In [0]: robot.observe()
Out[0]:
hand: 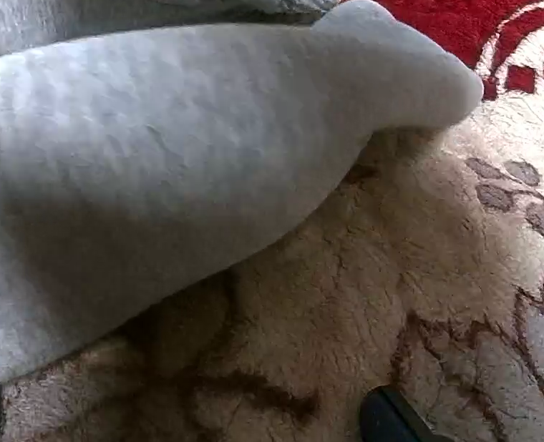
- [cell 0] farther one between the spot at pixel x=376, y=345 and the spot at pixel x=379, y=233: The spot at pixel x=379, y=233.
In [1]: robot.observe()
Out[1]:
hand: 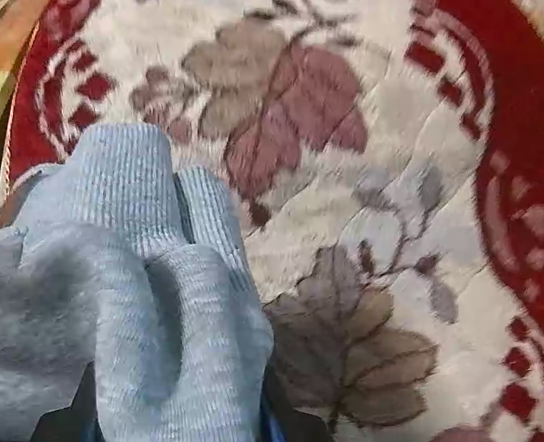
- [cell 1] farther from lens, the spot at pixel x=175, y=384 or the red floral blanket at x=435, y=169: The red floral blanket at x=435, y=169.
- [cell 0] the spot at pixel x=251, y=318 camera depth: 124 millimetres.
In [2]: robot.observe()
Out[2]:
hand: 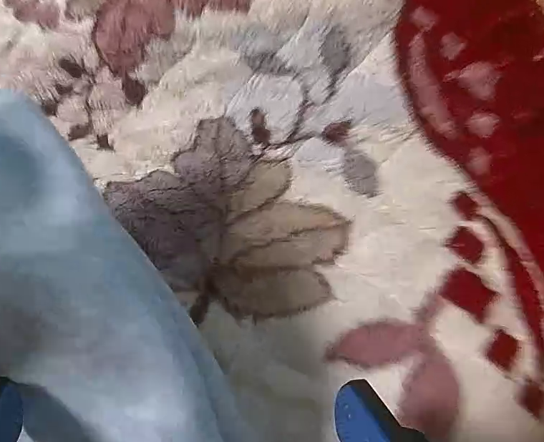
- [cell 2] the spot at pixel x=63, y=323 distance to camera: 108 millimetres.
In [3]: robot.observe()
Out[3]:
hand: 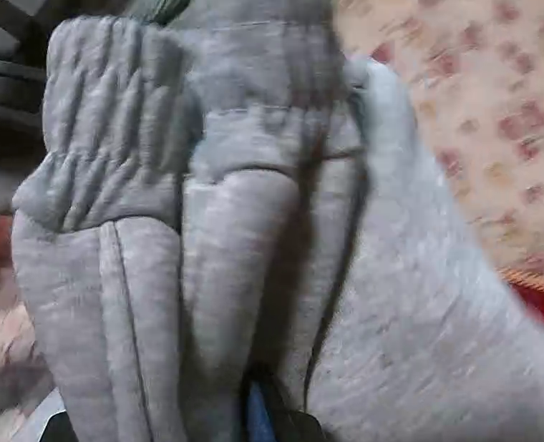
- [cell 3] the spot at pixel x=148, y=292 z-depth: 81 millimetres.
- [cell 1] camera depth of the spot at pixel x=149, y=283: 108 millimetres.
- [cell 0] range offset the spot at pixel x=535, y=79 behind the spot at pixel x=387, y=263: 96 millimetres.
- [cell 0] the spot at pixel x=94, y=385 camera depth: 101 millimetres.
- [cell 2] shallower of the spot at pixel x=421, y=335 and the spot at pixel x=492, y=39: The spot at pixel x=421, y=335.
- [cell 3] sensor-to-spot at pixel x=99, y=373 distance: 75 millimetres.
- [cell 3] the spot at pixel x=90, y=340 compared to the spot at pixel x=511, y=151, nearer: The spot at pixel x=90, y=340.
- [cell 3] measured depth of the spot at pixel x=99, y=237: 81 millimetres.
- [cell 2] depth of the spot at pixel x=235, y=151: 255 millimetres.
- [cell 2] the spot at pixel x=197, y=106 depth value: 267 millimetres.
